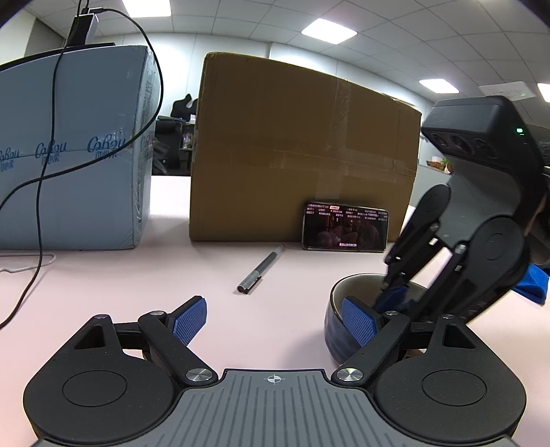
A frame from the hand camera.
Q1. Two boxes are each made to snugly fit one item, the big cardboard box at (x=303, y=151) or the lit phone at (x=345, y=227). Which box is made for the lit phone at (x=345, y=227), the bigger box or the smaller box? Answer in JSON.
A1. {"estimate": "the smaller box"}

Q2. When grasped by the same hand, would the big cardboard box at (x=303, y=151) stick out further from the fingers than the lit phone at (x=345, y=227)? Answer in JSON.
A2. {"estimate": "yes"}

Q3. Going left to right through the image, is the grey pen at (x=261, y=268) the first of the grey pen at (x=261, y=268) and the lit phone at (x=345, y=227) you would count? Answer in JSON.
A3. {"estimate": "yes"}

